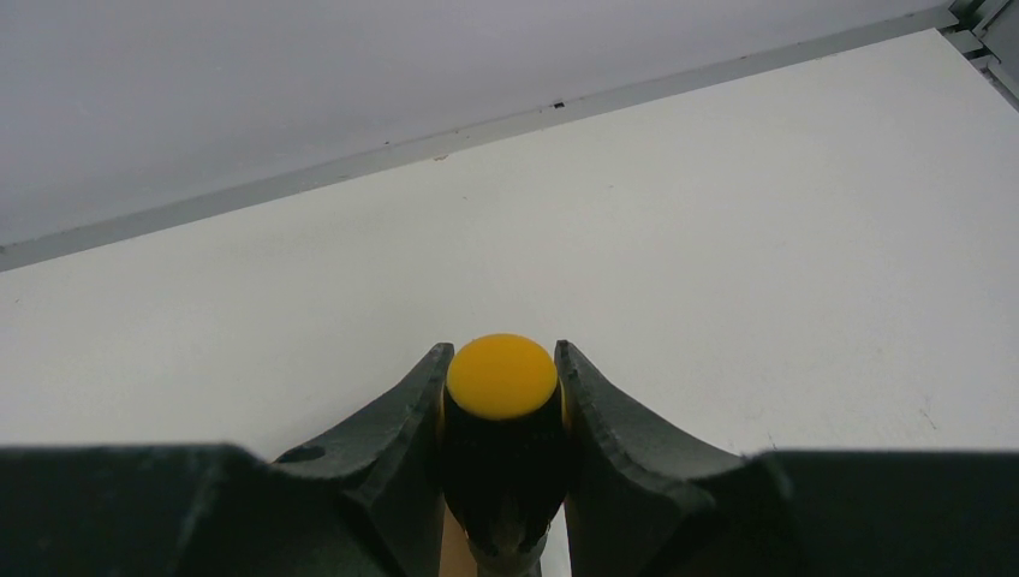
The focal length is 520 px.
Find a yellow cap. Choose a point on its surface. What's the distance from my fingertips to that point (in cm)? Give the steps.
Where the fingertips would meet: pixel (498, 347), depth ≈ 14.9 cm
Yellow cap: pixel (501, 379), depth ≈ 10.5 cm
Ahead = object depth - fingertip depth = 10.5 - 14.9 = -4.4 cm
Right of the fingertips ≈ 0.1 cm
Down from the fingertips ≈ 0.1 cm
Straight-line distance = √(ahead² + right² + down²) = √((-4.4)² + 0.1² + 0.1²) = 4.4 cm
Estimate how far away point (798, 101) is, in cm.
37.6
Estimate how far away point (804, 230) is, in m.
0.328
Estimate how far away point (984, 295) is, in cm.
30.7
